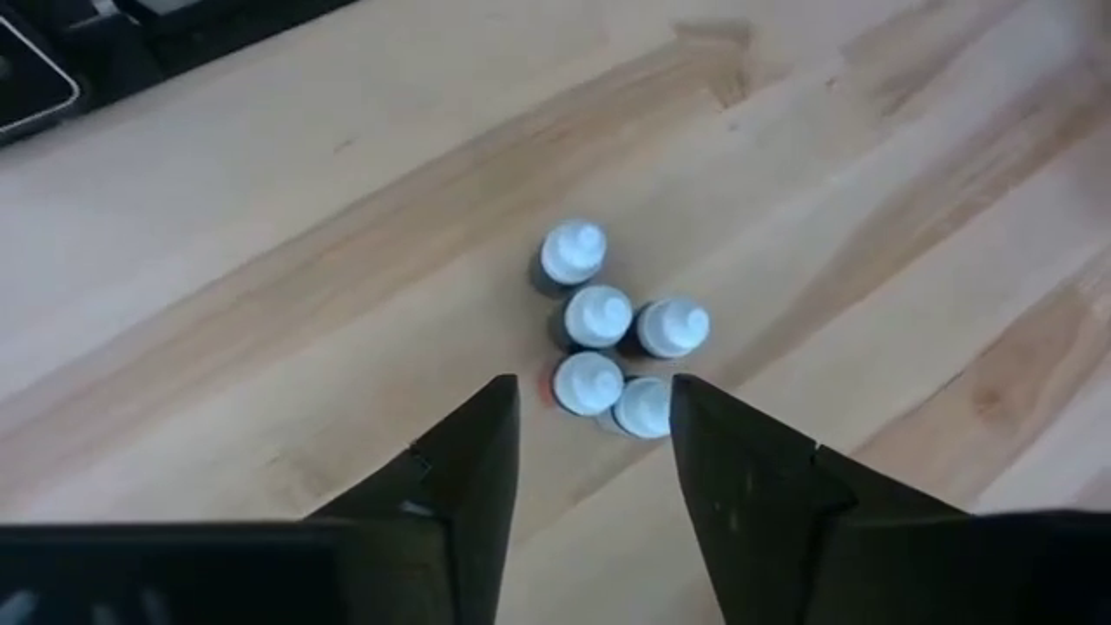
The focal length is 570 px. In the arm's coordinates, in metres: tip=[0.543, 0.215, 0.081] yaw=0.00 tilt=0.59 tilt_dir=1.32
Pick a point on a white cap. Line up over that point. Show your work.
White cap: at (587, 381)
Spot straight below the gripper: (542, 418)
Gap right in the image ~ 0.006 m
Gap up in the image ~ 0.009 m
Image right, in the arm's axes = (cos(yaw), sin(yaw)) = (cos(0.00), sin(0.00)) = (1.000, 0.000)
Image up, in the arm's axes = (-sin(yaw), cos(yaw)) = (0.000, 1.000)
Move = gap right * image right + gap up * image up = 0.006 * (1.000, 0.000) + 0.009 * (0.000, 1.000) = (0.006, 0.009) m
New position = tip + move = (0.543, 0.215) + (0.006, 0.009) = (0.549, 0.224) m
Length of the move = sqrt(0.006**2 + 0.009**2) = 0.011 m
Lined up before the move (within 0.02 m)? 0.011 < 0.02, so yes
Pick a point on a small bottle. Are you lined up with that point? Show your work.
Small bottle: at (592, 320)
Spot straight below the gripper: (542, 418)
Gap right in the image ~ 0.008 m
Gap up in the image ~ 0.025 m
Image right, in the arm's axes = (cos(yaw), sin(yaw)) = (cos(0.00), sin(0.00)) = (1.000, 0.000)
Image up, in the arm's axes = (-sin(yaw), cos(yaw)) = (0.000, 1.000)
Move = gap right * image right + gap up * image up = 0.008 * (1.000, 0.000) + 0.025 * (0.000, 1.000) = (0.008, 0.025) m
New position = tip + move = (0.543, 0.215) + (0.008, 0.025) = (0.551, 0.240) m
Length of the move = sqrt(0.008**2 + 0.025**2) = 0.026 m
Lined up (within 0.02 m)? 0.026 >= 0.02, so no
